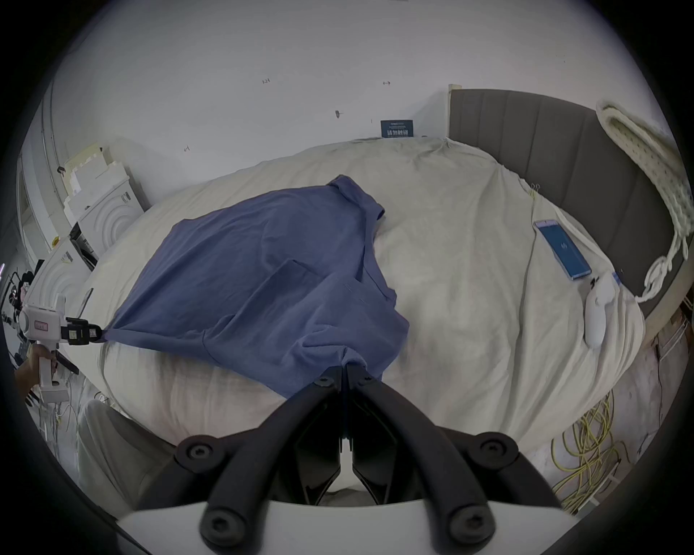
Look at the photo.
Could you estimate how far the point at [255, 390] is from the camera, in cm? Its depth is about 19.4 centimetres.
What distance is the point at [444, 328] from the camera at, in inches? The depth is 8.3 inches.
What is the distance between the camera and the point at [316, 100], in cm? That's 79.5 centimetres.
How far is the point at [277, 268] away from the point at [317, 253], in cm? Estimated: 6.6 centimetres.
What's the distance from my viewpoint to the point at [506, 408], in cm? Approximately 13.4 centimetres.
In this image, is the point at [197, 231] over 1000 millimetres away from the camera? no
